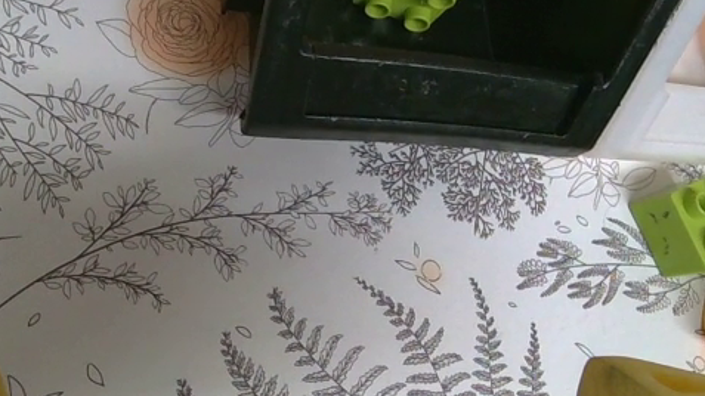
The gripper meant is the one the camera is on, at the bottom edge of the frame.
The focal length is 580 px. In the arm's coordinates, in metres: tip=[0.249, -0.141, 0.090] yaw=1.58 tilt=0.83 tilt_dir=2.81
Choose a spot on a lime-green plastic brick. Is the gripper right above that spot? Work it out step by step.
Lime-green plastic brick: at (695, 226)
Where the gripper would land: (200, 380)
Error right in the image ~ 0.180 m
Error up in the image ~ 0.049 m
Image right, in the arm's axes = (cos(yaw), sin(yaw)) = (cos(1.58), sin(1.58)) = (-0.009, 1.000)
Image up, in the arm's axes = (-sin(yaw), cos(yaw)) = (-1.000, -0.009)
Move = error right * image right + error up * image up = 0.180 * (-0.009, 1.000) + 0.049 * (-1.000, -0.009) = (-0.051, 0.180) m
New position = tip + move = (0.249, -0.141) + (-0.051, 0.180) = (0.198, 0.039) m
Length of the move = sqrt((-0.051)**2 + 0.180**2) = 0.187 m
Lined up (within 0.02 m)? 0.187 >= 0.02, so no
